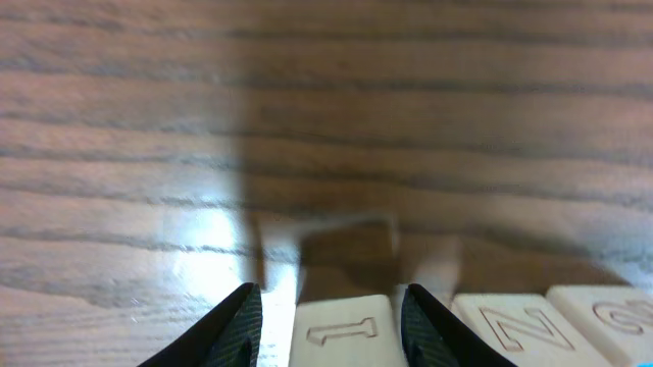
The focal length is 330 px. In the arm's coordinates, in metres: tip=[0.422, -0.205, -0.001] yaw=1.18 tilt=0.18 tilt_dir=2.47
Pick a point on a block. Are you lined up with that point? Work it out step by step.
Block: at (515, 321)
Where the gripper would land: (325, 301)
Gap right in the picture ≈ 0.054 m
Gap up in the picture ≈ -0.004 m
Picture right, in the arm's axes = (cos(yaw), sin(yaw)) = (cos(1.18), sin(1.18)) = (0.381, 0.925)
Picture up, in the arm's axes = (-sin(yaw), cos(yaw)) = (-0.925, 0.381)
Move = gap right × picture right + gap up × picture up = 0.054 × (0.381, 0.925) + (-0.004) × (-0.925, 0.381) = (0.024, 0.048) m
Goal = tip + move = (0.422, -0.205) + (0.024, 0.048) = (0.446, -0.157) m
Distance to move = √(0.024² + 0.048²) = 0.054 m
Lined up (within 0.02 m)? 0.054 ≥ 0.02, so no
